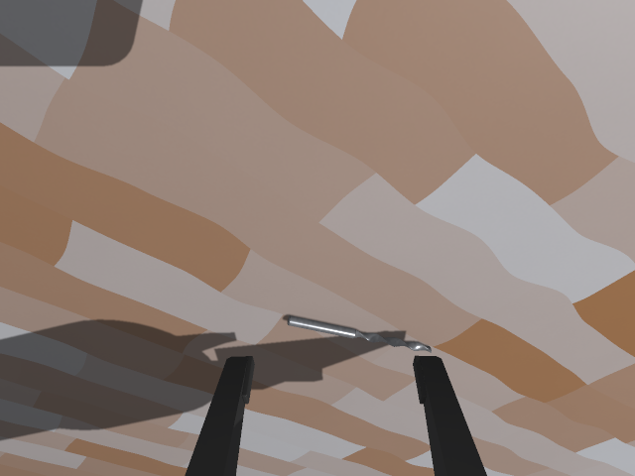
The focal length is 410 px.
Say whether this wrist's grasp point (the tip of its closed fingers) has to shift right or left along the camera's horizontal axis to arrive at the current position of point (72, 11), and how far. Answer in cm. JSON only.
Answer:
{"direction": "left", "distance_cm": 5.2}

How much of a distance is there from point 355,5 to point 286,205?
0.164 feet

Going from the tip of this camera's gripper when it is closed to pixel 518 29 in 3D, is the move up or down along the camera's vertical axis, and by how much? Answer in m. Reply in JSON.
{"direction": "up", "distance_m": 0.081}

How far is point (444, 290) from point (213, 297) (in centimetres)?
7.4

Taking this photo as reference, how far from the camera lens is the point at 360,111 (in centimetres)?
9.2

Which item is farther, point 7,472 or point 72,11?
point 7,472

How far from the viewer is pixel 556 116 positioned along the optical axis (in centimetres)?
9.2

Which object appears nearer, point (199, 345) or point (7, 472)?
point (199, 345)

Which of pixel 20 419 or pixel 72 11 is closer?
pixel 72 11

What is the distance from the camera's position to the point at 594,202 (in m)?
0.107

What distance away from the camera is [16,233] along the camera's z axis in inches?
4.57

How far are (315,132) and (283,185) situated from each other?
0.67 inches

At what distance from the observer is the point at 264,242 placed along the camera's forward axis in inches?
4.63

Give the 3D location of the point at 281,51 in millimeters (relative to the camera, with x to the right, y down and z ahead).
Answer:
(-7, -38, 83)

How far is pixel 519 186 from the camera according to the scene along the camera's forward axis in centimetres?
10.4

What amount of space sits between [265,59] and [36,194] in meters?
0.072

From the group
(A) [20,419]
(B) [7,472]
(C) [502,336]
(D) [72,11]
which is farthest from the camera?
(B) [7,472]

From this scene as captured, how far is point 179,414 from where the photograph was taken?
0.187m

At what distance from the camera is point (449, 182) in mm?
104

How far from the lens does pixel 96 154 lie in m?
0.099

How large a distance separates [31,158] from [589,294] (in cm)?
16.5

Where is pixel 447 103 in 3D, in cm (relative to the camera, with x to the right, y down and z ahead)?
(2.9, -3.0, 9.0)

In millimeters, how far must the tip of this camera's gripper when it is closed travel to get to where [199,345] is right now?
51

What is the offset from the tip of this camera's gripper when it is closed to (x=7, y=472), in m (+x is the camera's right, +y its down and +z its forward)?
(-0.184, 0.095, 0.100)

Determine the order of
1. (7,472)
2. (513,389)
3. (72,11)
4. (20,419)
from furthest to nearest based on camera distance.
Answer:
(7,472), (20,419), (513,389), (72,11)

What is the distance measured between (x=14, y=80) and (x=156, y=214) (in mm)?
42

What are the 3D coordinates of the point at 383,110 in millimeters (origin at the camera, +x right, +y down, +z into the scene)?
(15, -28, 91)
